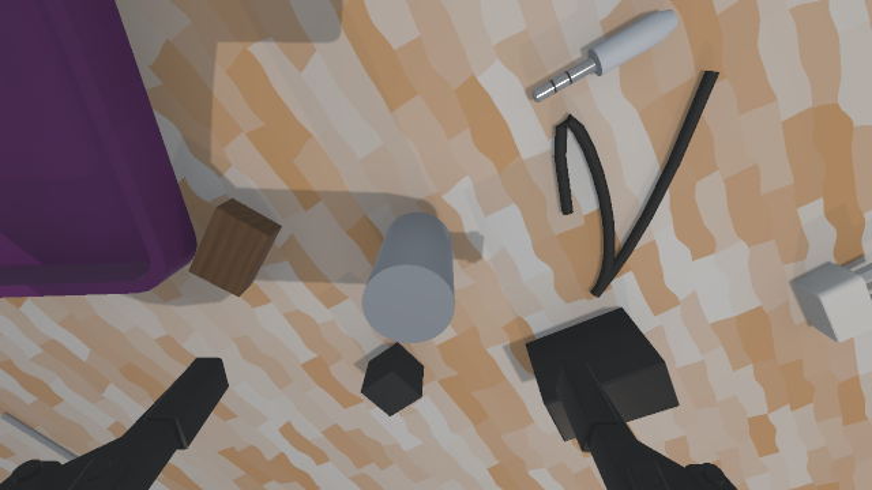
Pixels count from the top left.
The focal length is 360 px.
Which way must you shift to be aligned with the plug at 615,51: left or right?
Right

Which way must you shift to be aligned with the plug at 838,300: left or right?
Right

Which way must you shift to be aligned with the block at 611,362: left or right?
Right

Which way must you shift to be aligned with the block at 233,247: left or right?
Left

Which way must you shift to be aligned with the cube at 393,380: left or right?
Left

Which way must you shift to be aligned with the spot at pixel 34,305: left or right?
Left

